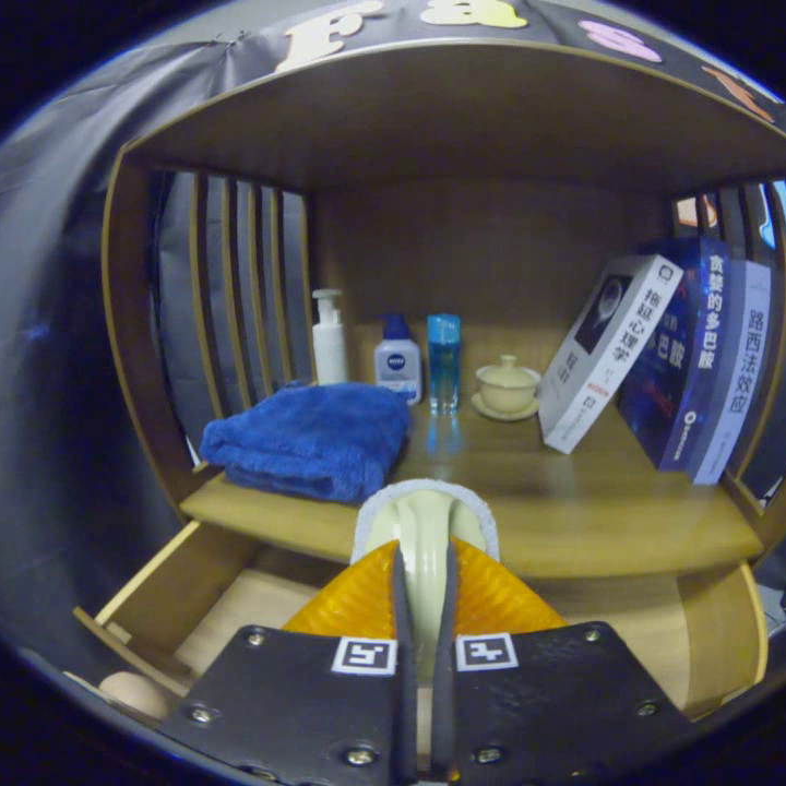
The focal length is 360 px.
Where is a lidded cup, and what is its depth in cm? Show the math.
Position in the image: (507, 388)
Edge pixels: (477, 386), (536, 390)
Size in pixels = √((536 - 477)² + (390 - 386)²) = 59 px
Real size ≈ 7.1 cm
Depth = focal length · real size / size in pixels = 360 · 7.1 / 59 = 43.3 cm
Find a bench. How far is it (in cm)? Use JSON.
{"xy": [592, 513], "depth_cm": 26.9}
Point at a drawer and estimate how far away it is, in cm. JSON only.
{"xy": [177, 595], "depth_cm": 23.4}
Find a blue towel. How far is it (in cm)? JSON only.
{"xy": [313, 437], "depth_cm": 28.8}
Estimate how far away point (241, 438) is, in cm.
29.3
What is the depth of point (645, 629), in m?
0.235
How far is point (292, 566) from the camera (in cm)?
35.8
